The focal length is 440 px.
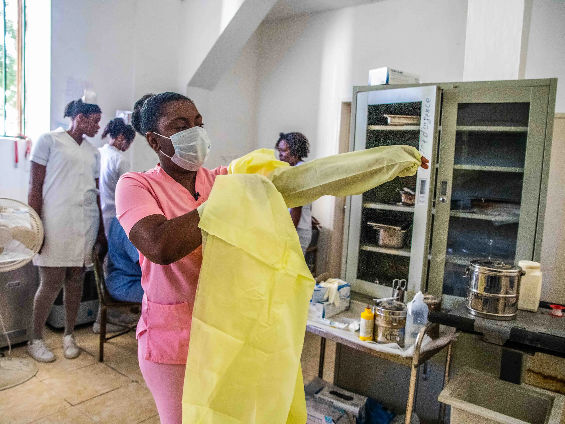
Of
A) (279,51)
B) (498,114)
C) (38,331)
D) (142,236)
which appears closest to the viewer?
(142,236)

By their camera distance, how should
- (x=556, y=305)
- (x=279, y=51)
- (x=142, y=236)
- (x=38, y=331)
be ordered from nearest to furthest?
1. (x=142, y=236)
2. (x=556, y=305)
3. (x=38, y=331)
4. (x=279, y=51)

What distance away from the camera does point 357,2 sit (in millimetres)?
4132

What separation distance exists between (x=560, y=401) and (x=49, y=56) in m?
3.81

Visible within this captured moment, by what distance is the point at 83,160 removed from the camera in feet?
9.93

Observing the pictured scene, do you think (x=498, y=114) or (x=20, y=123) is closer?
(x=498, y=114)

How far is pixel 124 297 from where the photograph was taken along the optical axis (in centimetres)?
294

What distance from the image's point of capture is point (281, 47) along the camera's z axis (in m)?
4.79

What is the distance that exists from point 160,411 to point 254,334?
0.38m

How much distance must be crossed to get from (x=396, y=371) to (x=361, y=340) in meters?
0.62

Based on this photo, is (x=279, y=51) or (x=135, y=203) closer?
(x=135, y=203)

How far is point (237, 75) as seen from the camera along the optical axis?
4761 mm

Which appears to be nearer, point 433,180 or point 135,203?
point 135,203

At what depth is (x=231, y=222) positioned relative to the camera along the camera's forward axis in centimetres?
92

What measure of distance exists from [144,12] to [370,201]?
2.69 m

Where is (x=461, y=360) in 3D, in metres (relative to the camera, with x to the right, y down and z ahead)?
(0.93, 0.77, 2.26)

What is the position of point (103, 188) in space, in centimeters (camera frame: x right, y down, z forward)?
(-139, -18, 340)

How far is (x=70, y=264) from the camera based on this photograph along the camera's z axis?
298 centimetres

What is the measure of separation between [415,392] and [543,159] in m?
1.35

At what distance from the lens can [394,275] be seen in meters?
2.54

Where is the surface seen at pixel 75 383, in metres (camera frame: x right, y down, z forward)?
(-1.28, 1.06, 2.71)

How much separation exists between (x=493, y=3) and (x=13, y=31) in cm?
334

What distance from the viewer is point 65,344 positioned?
10.1ft
